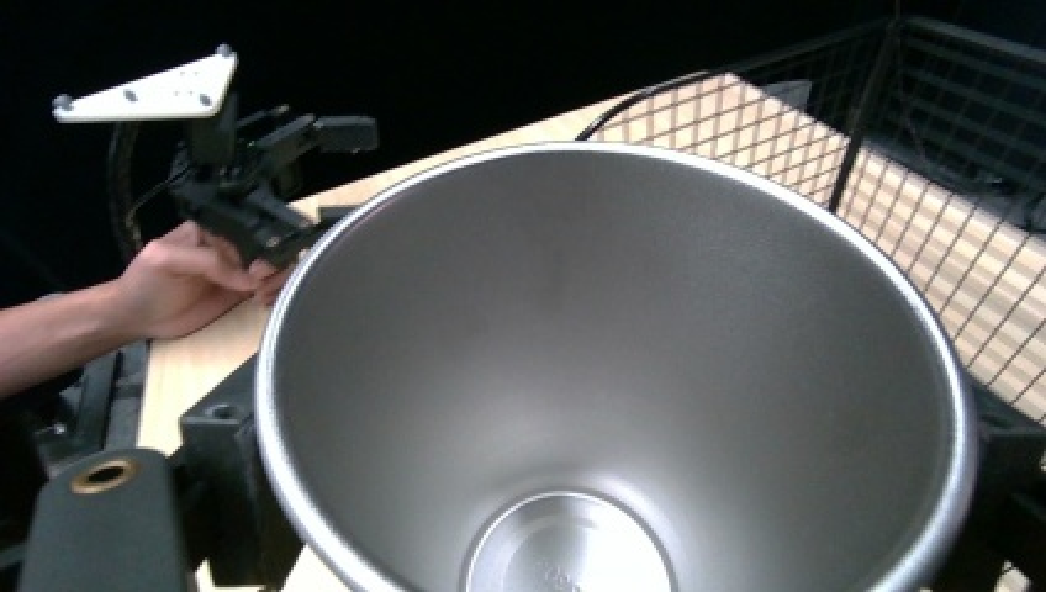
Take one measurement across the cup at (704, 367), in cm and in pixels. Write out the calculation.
True size ≈ 7.8 cm
Endpoints: (257, 367), (958, 367)
Size in pixels = 958 - 257 = 701 px
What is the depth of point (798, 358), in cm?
8.4
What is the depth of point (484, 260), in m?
0.10
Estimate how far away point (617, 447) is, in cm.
12.1
